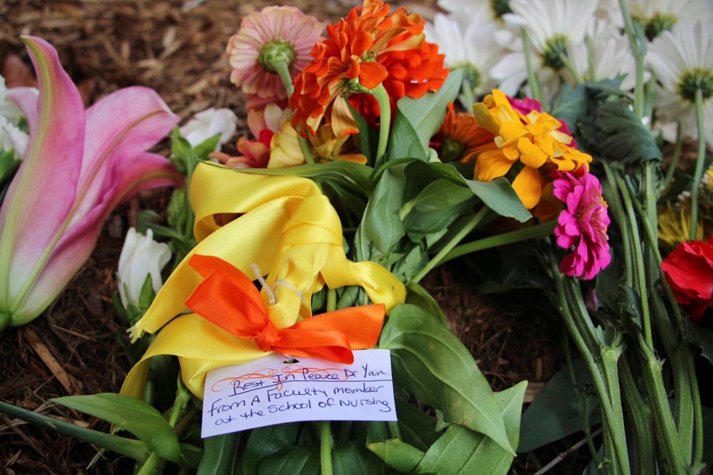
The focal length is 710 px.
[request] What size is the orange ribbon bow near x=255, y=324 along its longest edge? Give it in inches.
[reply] 3.2 inches.
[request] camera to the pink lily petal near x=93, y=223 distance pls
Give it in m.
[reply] 0.413 meters.
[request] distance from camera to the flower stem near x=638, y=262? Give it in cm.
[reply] 36.4 centimeters.
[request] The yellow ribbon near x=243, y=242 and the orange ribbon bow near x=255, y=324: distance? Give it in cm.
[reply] 4.6 centimeters.
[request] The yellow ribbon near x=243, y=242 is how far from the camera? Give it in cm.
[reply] 33.7 centimeters.
